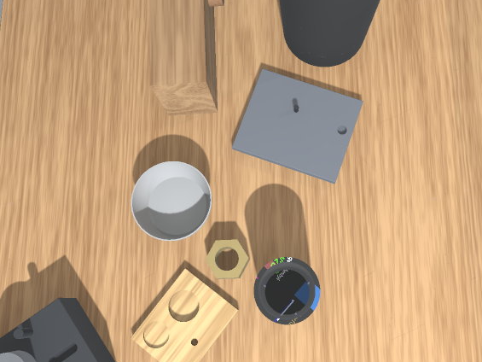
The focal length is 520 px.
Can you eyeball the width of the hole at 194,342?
about 0.3 inches
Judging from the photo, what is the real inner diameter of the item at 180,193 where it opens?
about 3.1 inches
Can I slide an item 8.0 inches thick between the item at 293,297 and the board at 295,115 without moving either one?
no
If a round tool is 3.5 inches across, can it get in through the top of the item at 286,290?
no
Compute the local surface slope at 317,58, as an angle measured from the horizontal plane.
about 87°
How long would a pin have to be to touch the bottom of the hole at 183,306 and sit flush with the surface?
about 0.3 inches
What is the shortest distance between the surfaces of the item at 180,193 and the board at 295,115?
about 1.9 inches
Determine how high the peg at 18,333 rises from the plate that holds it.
about 0.7 inches
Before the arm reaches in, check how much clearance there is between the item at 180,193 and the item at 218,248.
about 0.8 inches
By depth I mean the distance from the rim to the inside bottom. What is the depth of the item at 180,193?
about 1.1 inches
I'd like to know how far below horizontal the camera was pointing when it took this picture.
about 76°
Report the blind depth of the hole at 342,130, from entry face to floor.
about 0.2 inches
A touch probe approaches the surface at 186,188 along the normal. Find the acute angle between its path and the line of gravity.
about 0°
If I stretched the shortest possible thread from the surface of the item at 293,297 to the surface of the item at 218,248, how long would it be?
about 0.9 inches
